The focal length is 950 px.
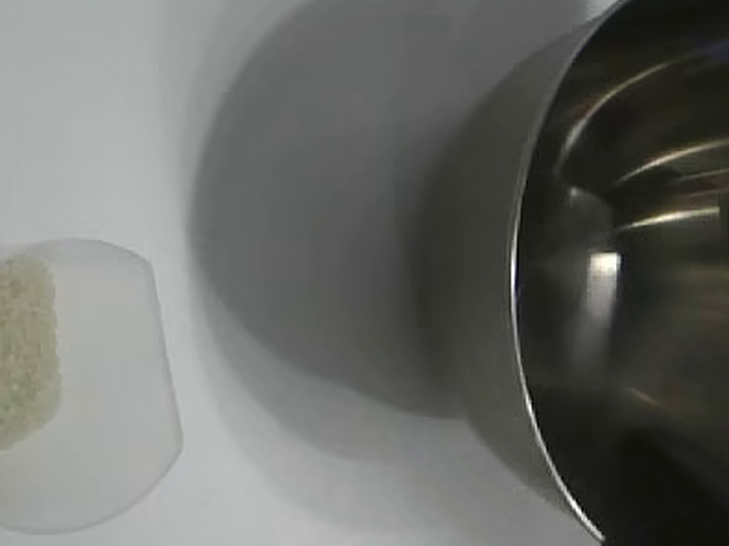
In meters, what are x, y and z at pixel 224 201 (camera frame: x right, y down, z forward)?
(-0.054, -0.027, 0.362)

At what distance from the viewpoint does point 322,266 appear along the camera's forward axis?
1.292 ft

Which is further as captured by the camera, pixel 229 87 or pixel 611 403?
pixel 611 403

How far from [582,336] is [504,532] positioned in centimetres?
10.2

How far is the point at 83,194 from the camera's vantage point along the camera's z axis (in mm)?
325

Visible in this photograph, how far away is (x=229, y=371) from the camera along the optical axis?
0.36 metres

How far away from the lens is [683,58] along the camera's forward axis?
0.40m

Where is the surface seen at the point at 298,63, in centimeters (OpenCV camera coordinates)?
(-2.7, -8.5, 38.5)

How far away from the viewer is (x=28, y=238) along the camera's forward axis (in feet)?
1.02

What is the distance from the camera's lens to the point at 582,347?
45.4cm

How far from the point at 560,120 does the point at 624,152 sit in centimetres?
3.6

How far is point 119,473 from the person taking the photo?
0.24 metres

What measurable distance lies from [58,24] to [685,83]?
25.3 cm

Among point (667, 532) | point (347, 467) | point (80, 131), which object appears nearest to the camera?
point (667, 532)

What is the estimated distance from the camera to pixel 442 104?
43.7cm

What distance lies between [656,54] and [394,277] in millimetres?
140

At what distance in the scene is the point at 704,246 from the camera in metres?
0.45

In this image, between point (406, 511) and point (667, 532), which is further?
point (406, 511)

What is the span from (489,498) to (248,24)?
0.810ft

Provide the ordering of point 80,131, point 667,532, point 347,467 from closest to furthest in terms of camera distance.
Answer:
point 667,532 < point 80,131 < point 347,467

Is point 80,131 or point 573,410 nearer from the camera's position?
point 80,131

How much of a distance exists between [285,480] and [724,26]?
24.6cm

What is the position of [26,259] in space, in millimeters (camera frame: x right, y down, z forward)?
(-84, -3, 233)
